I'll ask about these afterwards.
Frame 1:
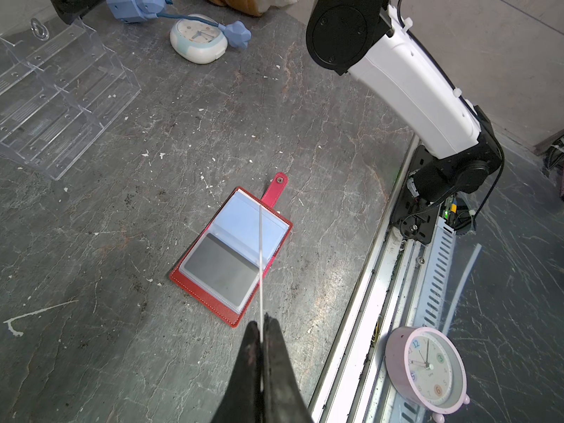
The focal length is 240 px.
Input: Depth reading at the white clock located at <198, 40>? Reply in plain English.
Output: The depth is 435 millimeters.
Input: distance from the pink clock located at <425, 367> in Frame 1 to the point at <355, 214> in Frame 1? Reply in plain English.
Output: Around 208 millimeters.
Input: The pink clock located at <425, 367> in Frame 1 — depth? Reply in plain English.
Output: The depth is 319 millimeters.
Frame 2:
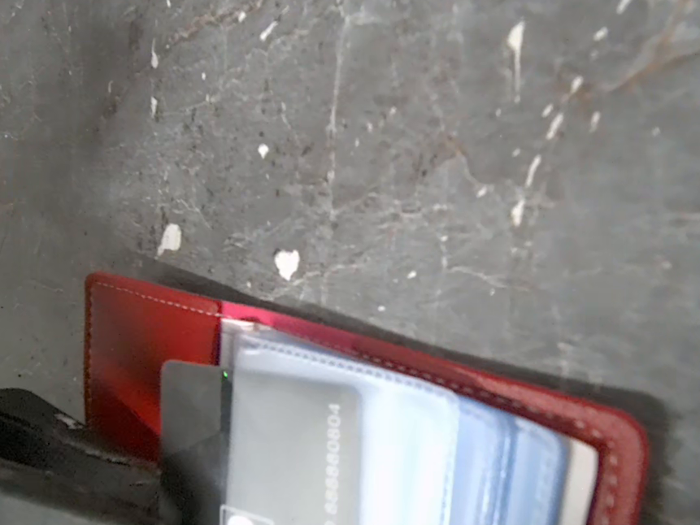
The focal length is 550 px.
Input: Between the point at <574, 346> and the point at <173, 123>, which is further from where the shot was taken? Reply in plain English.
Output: The farther one is the point at <173, 123>.
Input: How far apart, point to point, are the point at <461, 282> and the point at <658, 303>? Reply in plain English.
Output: That's roughly 33 millimeters.
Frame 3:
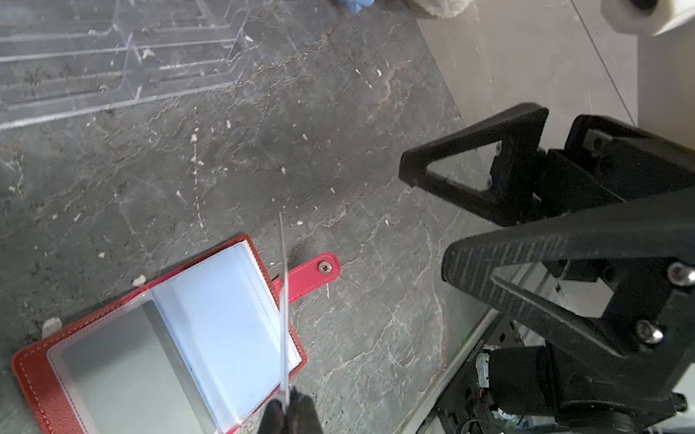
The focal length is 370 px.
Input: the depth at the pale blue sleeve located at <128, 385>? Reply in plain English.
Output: About 191 millimeters.
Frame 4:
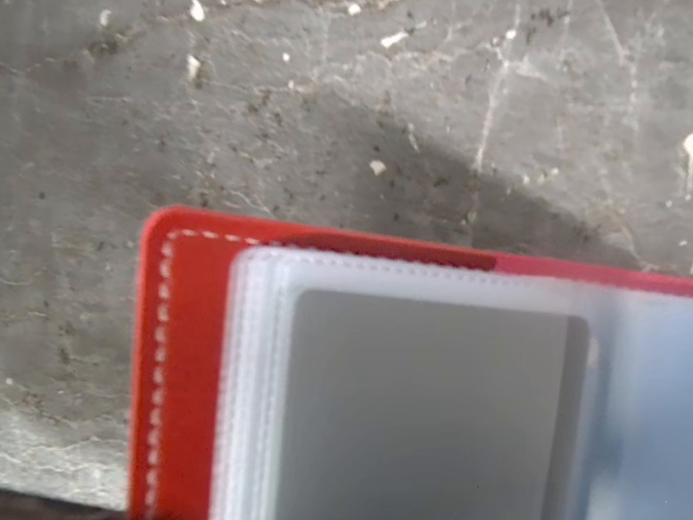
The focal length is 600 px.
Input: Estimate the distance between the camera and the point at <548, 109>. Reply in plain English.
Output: 122 millimeters from the camera.
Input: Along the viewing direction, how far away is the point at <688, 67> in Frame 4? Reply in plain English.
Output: I'd estimate 109 millimeters.
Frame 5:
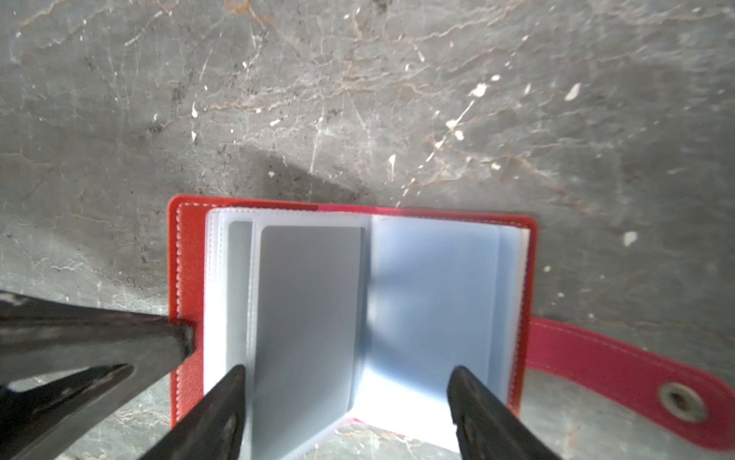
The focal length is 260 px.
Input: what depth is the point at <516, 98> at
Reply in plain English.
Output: Roughly 115 millimeters from the viewpoint.
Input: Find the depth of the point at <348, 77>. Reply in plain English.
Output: I'd say 131 millimeters.
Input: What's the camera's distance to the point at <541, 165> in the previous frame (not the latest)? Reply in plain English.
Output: Somewhere near 122 millimeters.
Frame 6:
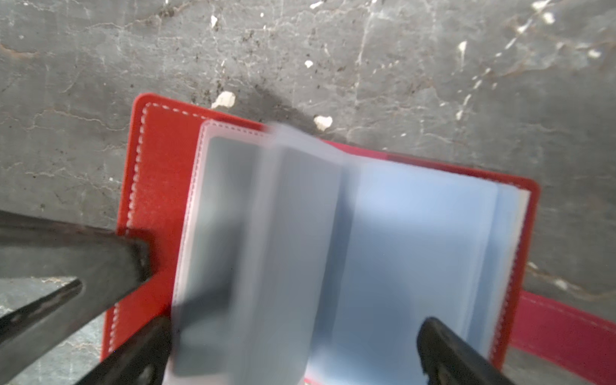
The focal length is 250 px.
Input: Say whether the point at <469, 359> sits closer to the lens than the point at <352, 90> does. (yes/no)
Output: yes
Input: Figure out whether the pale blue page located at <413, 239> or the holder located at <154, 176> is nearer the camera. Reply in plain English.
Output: The holder, I think.
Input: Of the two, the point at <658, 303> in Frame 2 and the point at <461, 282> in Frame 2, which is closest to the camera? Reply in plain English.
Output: That's the point at <658, 303> in Frame 2.
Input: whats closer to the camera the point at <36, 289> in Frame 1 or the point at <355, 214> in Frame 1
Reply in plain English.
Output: Should be the point at <36, 289> in Frame 1.
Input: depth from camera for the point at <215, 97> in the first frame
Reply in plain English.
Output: About 430 millimeters.
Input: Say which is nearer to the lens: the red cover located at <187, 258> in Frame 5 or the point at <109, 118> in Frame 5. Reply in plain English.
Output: The closer one is the red cover located at <187, 258> in Frame 5.
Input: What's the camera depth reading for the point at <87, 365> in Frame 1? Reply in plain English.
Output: 248 millimeters.
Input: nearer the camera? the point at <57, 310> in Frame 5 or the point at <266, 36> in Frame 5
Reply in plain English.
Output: I'd say the point at <57, 310> in Frame 5.
